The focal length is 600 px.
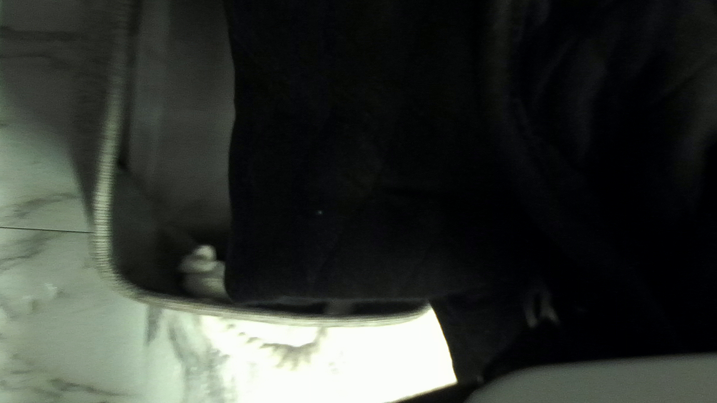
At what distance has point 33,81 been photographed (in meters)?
0.40

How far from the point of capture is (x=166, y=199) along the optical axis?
1.286 feet

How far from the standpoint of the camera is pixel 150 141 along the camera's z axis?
15.18 inches

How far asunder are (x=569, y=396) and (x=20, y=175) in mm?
411

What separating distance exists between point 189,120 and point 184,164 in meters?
0.03

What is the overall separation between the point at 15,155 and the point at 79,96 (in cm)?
5.6

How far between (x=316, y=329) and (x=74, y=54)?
0.835 feet

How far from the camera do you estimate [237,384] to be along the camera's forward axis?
1.460ft

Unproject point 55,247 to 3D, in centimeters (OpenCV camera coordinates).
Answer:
(-20.4, 3.2, 40.6)

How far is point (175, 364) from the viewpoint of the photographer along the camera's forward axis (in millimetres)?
432

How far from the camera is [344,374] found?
466 mm

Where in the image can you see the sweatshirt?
(356, 131)

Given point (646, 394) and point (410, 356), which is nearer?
point (646, 394)

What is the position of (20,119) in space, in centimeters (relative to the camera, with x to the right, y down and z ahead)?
(-21.9, -5.3, 39.5)

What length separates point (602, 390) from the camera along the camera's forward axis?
0.235ft

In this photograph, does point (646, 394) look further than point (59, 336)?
No

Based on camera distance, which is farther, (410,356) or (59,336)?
(410,356)

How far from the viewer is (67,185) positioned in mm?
405
